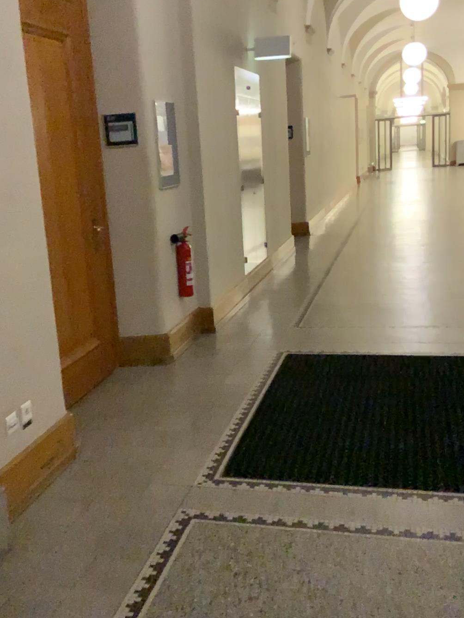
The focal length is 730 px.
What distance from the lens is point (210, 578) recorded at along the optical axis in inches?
101

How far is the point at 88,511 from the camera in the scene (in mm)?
3088

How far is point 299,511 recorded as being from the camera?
3.00 metres

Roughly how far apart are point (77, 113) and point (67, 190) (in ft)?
1.66

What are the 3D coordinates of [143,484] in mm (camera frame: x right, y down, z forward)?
(-400, 796, 3321)

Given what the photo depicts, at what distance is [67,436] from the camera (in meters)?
3.66

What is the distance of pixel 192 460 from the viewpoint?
354cm

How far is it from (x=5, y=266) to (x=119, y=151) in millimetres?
2049

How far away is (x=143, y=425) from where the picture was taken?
13.2 feet

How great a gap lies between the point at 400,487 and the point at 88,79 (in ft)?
10.3

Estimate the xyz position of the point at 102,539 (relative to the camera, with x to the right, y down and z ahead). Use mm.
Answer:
(-507, 903, 2855)

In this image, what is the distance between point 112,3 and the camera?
4.65m

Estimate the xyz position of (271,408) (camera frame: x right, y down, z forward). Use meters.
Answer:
(0.23, 0.56, 4.18)

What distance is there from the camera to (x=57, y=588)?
254 cm

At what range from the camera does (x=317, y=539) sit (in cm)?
280
